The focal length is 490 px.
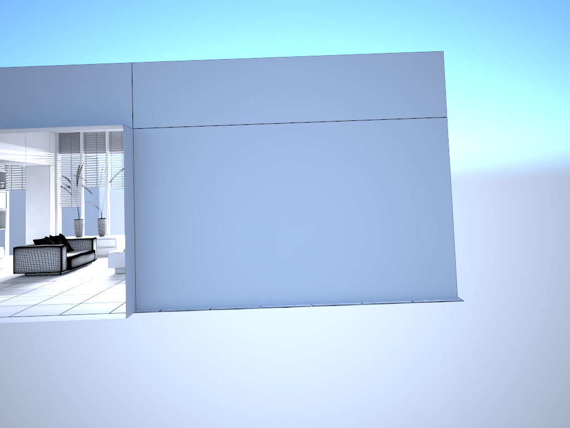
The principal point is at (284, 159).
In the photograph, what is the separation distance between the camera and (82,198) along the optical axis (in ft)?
40.1

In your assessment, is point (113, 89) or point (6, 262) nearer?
point (113, 89)

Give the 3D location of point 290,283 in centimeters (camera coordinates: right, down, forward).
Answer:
(6, 150, 596)

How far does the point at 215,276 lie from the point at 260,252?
2.05ft

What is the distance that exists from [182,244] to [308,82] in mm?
2534

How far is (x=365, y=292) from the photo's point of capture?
19.5 feet

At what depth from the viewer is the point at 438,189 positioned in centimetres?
602

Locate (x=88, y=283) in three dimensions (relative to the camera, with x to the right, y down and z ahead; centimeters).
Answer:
(-318, 201, 794)

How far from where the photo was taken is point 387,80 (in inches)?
241

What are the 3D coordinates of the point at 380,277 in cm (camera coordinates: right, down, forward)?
(116, 144, 596)

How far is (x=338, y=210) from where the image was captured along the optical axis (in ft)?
19.7

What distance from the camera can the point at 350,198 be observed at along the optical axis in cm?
602

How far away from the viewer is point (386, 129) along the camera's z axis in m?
6.08

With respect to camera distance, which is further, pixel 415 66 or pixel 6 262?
pixel 6 262

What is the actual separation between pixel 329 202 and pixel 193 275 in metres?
1.88

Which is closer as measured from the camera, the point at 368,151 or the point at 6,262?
the point at 368,151

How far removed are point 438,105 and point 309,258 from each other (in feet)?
8.12

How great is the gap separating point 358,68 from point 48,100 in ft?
12.7

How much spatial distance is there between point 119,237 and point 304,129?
24.1 ft

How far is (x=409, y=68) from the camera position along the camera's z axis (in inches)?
241

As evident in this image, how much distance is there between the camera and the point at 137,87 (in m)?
6.13
